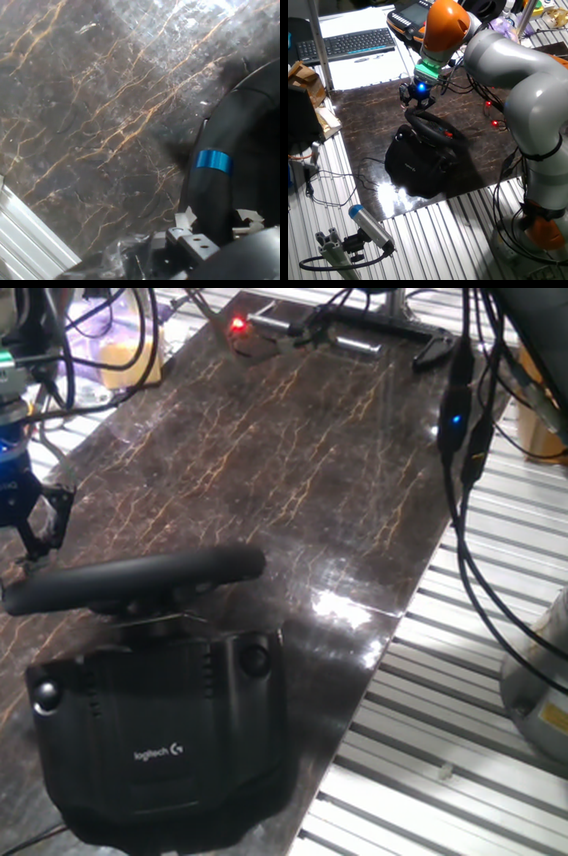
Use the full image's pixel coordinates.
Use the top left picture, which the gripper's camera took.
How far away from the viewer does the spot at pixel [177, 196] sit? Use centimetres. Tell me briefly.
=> 42.6 cm from the camera.
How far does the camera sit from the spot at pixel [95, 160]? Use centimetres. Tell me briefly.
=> Roughly 43.1 cm from the viewpoint.
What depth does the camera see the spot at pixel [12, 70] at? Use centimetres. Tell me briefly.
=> About 41.1 cm from the camera.
